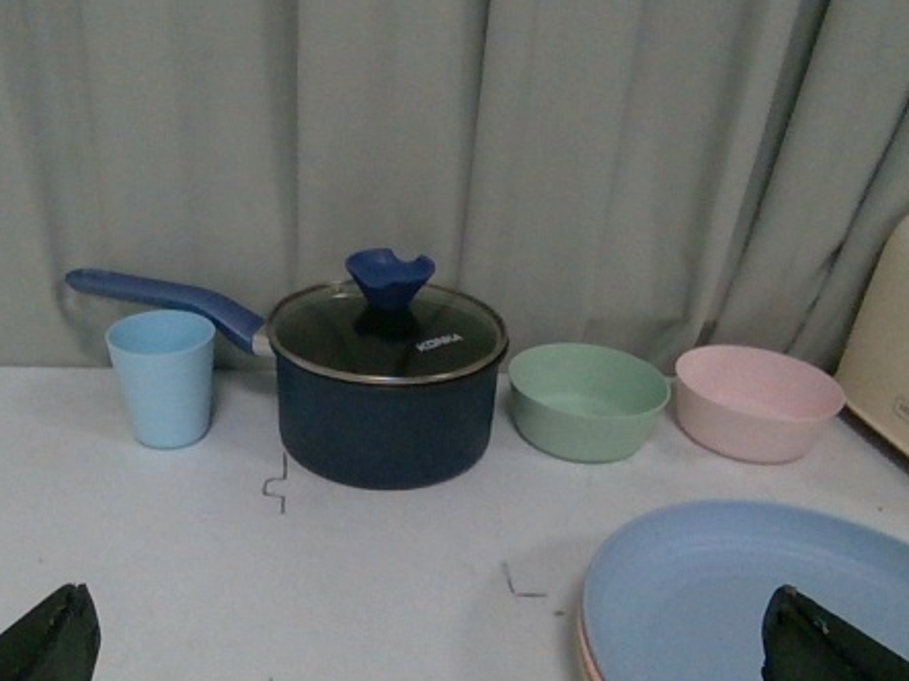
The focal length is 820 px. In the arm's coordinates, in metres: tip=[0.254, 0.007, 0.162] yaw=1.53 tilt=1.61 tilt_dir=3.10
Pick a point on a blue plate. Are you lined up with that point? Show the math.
Blue plate: pixel (682, 581)
Spot straight below the gripper: below the image
Gap right in the image ≈ 0.196 m
Gap up in the image ≈ 0.289 m
Image right, in the arm's axes = (cos(yaw), sin(yaw)) = (cos(1.53), sin(1.53)) = (0.041, 0.999)
Image up, in the arm's axes = (-sin(yaw), cos(yaw)) = (-0.999, 0.041)
Move = gap right × image right + gap up × image up = 0.196 × (0.041, 0.999) + 0.289 × (-0.999, 0.041) = (-0.281, 0.208) m
New position = tip + move = (0.254, 0.007) + (-0.281, 0.208) = (-0.027, 0.215) m
Distance to move = √((-0.281)² + 0.208²) = 0.350 m
Lined up (within 0.02 m)? 0.350 ≥ 0.02, so no
